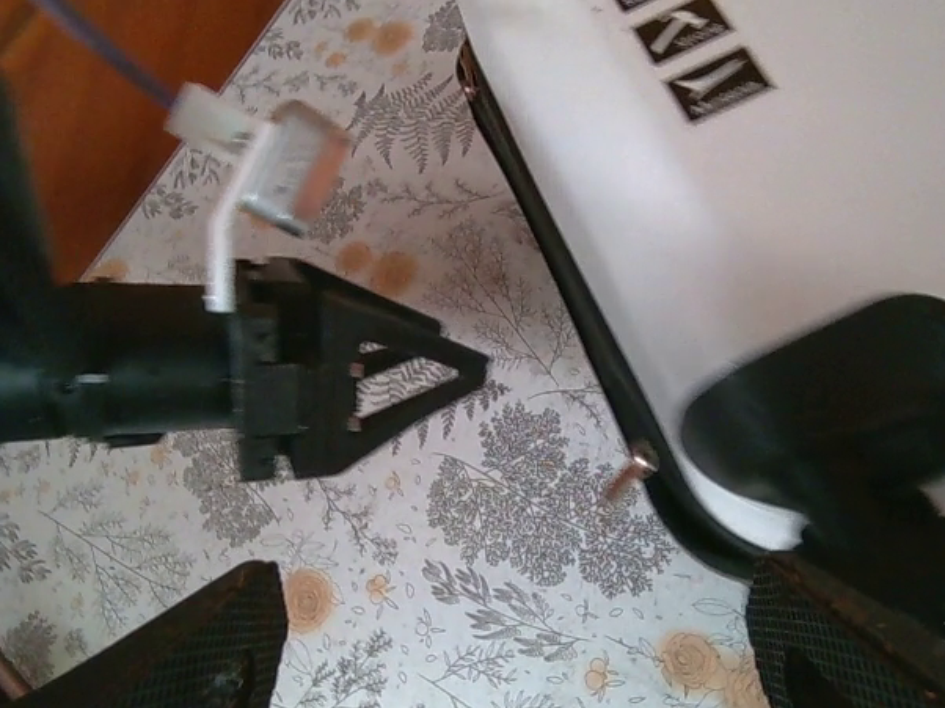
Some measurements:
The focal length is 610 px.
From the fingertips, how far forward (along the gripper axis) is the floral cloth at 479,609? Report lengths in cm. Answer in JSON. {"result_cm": 19.1}
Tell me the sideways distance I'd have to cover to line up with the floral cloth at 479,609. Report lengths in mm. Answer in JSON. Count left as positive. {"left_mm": 18}
